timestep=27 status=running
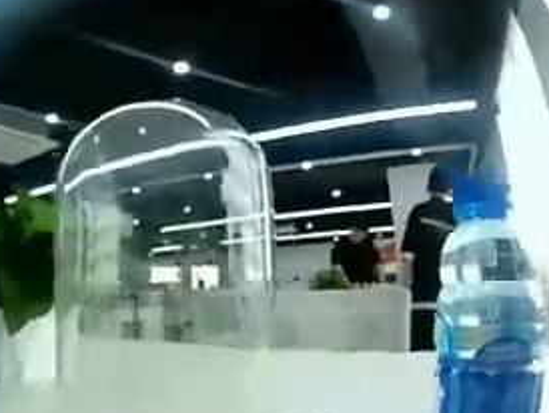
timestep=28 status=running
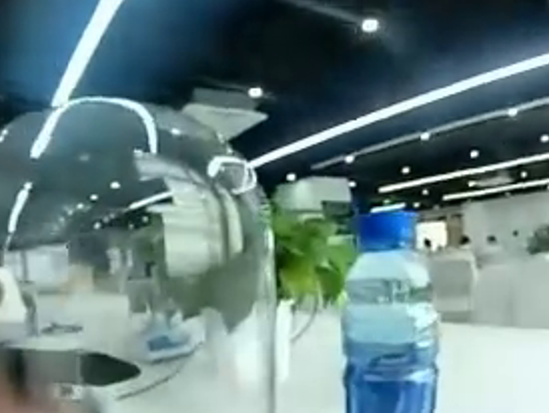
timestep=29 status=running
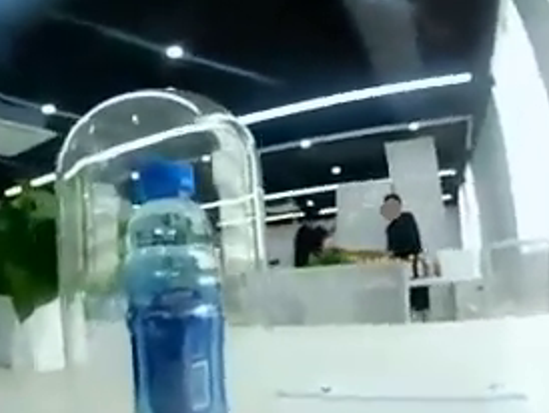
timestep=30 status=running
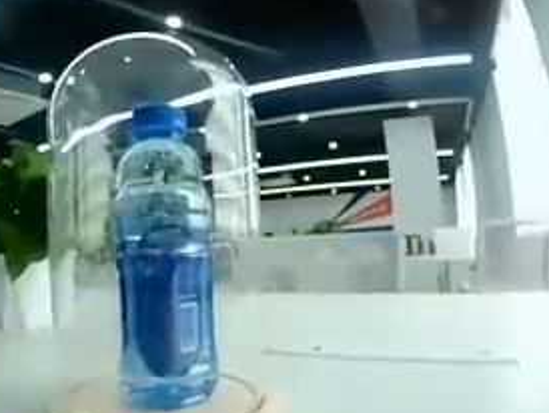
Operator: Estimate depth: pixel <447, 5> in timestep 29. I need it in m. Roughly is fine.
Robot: 3.0 metres
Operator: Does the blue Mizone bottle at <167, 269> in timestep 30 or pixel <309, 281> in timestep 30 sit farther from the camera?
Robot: Pixel <309, 281> in timestep 30
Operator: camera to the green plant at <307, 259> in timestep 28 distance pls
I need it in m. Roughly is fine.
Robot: 0.6 metres
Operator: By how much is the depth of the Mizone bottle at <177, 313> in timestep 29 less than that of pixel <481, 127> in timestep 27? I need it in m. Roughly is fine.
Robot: 4.3 metres
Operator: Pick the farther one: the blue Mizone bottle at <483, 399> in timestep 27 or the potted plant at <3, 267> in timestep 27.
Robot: The potted plant
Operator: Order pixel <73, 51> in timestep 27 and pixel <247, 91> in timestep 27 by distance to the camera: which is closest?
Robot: Pixel <73, 51> in timestep 27
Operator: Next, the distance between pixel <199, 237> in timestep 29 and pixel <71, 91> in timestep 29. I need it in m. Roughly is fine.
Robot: 3.7 metres
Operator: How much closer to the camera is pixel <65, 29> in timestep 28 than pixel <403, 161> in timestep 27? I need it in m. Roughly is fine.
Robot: 2.7 metres
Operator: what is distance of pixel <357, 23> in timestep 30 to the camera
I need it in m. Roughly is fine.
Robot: 3.5 metres
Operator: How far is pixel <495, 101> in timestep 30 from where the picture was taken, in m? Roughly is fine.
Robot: 4.0 metres
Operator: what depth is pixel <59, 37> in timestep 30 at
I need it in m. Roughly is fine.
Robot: 3.0 metres
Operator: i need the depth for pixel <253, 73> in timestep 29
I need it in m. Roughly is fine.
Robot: 3.7 metres
